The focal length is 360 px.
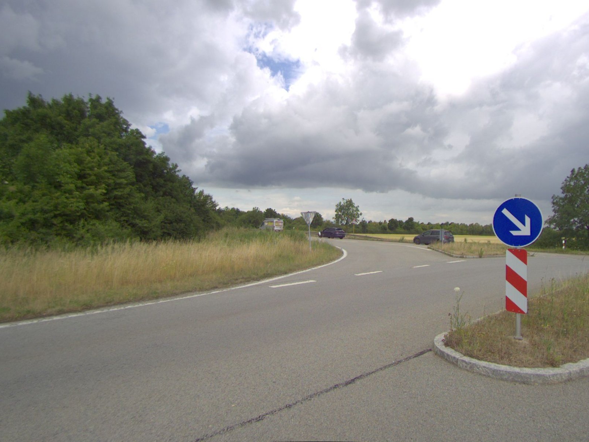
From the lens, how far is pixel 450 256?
658 inches

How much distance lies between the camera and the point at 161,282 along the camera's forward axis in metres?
10.1

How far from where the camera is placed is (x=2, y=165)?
20445mm

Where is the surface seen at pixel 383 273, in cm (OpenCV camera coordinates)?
(273, 155, 1089)

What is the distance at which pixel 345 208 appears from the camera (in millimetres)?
61708

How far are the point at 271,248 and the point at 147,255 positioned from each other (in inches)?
232

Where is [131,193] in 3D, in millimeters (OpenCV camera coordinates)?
(-10070, -1612, 23302)

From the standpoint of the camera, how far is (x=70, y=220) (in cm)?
2000

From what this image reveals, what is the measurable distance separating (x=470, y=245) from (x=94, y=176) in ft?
70.1

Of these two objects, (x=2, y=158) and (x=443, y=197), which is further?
(x=2, y=158)

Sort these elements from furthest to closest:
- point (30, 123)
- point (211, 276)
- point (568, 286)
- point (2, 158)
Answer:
point (30, 123)
point (2, 158)
point (211, 276)
point (568, 286)

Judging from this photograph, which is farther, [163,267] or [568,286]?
[163,267]

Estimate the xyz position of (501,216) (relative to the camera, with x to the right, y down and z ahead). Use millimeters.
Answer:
(2613, -57, 4405)

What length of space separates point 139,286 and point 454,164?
8054 millimetres

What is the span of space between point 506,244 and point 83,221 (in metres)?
18.4

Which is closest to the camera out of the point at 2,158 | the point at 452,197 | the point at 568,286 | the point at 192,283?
the point at 452,197

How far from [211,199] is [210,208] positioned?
2.07 m

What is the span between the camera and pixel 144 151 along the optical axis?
2567 centimetres

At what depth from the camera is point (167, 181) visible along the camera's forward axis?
28715 mm

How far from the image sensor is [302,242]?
71.4ft

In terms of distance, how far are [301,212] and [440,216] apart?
1466cm

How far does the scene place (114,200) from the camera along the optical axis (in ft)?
73.8

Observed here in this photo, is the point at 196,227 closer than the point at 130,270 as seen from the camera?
No
